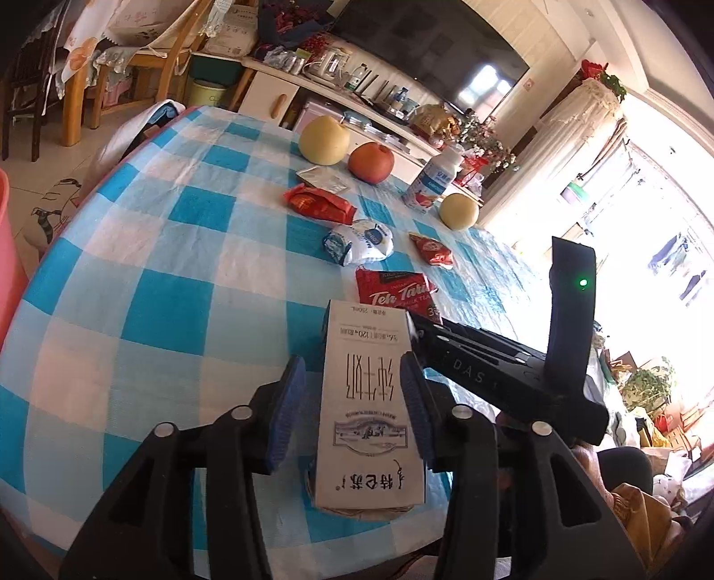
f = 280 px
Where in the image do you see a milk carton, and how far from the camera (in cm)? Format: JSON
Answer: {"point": [367, 415], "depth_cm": 13}
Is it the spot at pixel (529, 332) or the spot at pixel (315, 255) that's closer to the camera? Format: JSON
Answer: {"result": "spot at pixel (315, 255)"}
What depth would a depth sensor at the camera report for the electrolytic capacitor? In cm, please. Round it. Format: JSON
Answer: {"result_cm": null}
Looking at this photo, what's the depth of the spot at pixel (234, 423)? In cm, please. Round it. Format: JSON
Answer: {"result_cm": 7}
